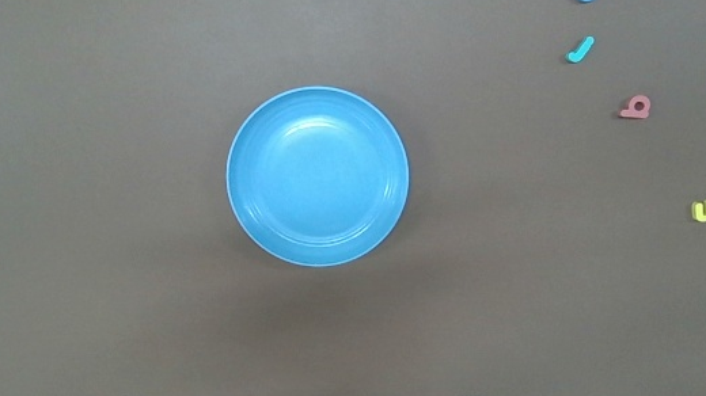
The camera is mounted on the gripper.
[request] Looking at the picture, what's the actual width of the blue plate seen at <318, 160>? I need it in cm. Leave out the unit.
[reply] 19.6
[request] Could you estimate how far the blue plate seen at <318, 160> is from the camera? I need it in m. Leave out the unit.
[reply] 0.585
